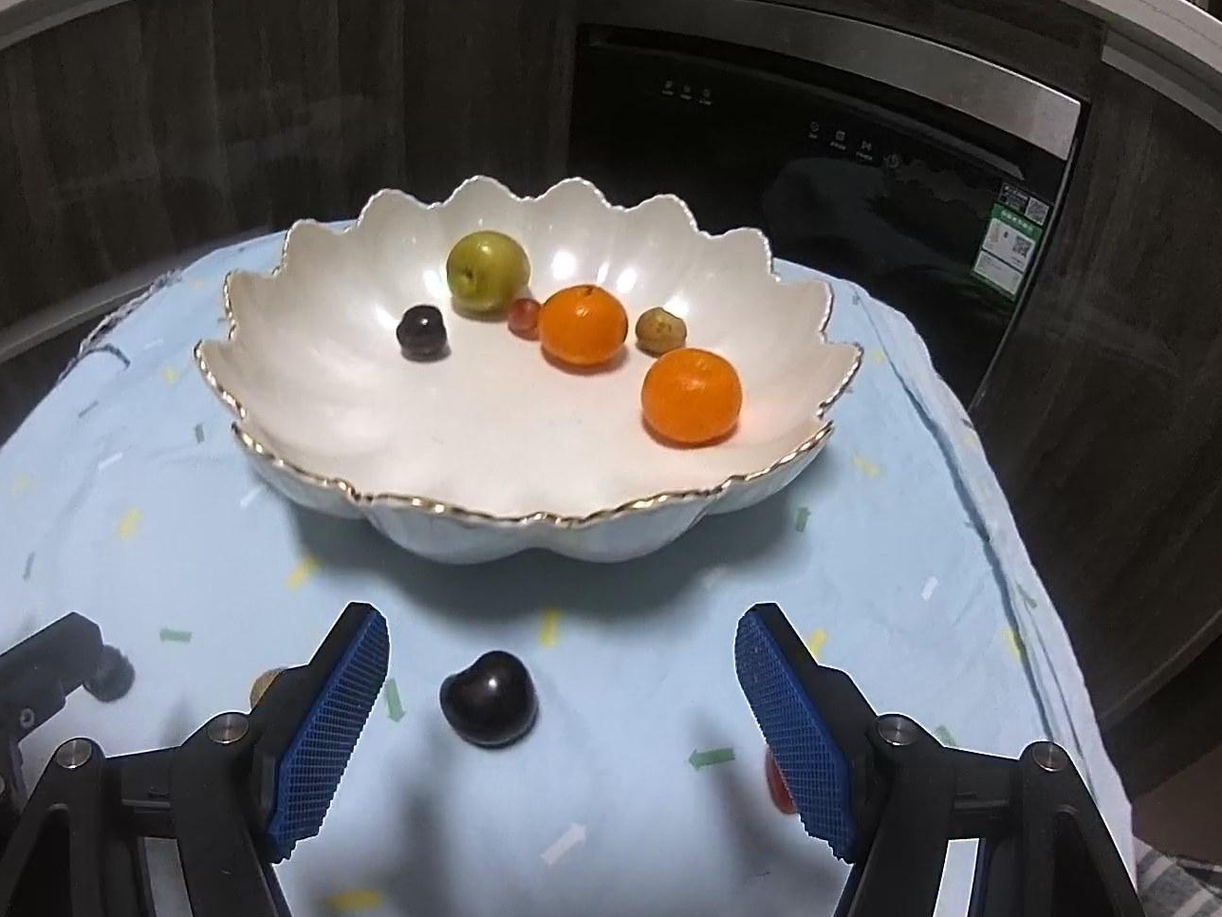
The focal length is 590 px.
the large orange seen at x=693, y=389/the green fruit seen at x=487, y=265 farther from lens: The green fruit.
estimated width of the large orange seen at x=693, y=389: 1.7in.
measured distance the green fruit seen at x=487, y=265 to the white scalloped bowl seen at x=482, y=453: 4.6in.
width across the green fruit seen at x=487, y=265: 1.9in.
dist the large orange seen at x=693, y=389 to the dark fruit seen at x=487, y=701: 5.9in.
